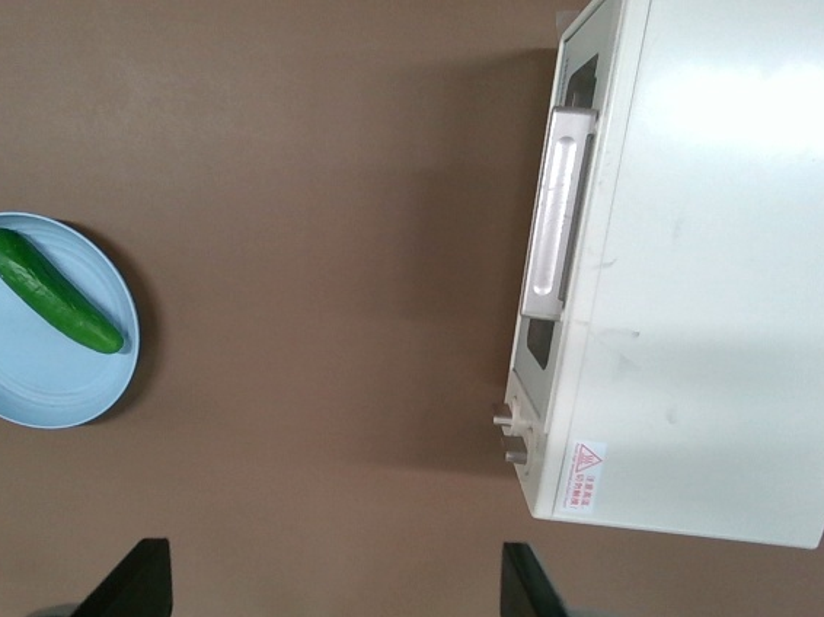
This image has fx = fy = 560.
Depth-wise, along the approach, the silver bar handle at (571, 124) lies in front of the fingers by 209 mm.
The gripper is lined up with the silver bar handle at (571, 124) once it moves 124 mm to the right and 166 mm up.
